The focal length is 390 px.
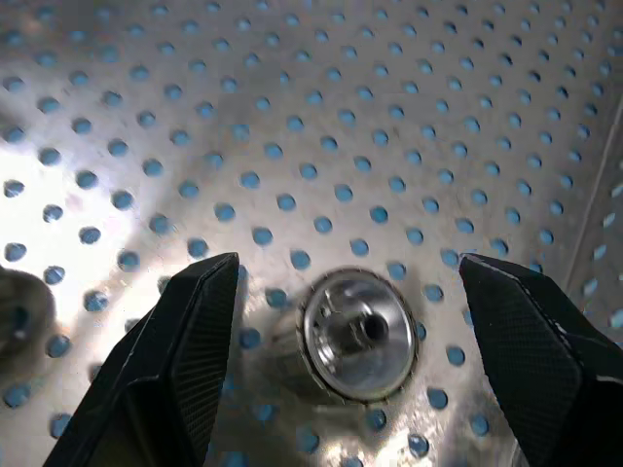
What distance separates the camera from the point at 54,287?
0.369 feet

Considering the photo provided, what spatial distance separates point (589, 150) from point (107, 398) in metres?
0.197

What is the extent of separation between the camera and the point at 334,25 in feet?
0.557

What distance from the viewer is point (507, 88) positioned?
173mm

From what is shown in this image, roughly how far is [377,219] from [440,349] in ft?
0.160

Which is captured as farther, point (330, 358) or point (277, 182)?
point (277, 182)

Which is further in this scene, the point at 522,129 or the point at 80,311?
the point at 522,129

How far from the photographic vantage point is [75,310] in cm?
11.1

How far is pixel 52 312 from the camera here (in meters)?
0.110

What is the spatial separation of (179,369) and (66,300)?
0.069 metres

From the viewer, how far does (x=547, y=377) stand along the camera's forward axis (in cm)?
6.6

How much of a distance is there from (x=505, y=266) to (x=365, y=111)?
9.0 centimetres

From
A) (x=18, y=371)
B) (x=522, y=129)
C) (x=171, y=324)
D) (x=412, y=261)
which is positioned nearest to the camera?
(x=171, y=324)

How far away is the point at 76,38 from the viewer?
14.5cm

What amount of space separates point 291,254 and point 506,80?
133mm

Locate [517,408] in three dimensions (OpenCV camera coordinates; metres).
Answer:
(0.042, 0.034, 0.074)

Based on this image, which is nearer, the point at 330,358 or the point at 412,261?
the point at 330,358

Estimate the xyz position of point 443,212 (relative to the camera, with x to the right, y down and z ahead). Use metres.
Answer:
(0.052, -0.008, 0.144)

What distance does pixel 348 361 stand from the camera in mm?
105

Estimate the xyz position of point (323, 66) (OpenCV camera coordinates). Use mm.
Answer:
(8, -70, 160)

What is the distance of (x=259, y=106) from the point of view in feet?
0.484

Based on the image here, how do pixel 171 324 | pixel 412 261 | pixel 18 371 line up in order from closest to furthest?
pixel 171 324
pixel 18 371
pixel 412 261

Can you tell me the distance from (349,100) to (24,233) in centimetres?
12.4
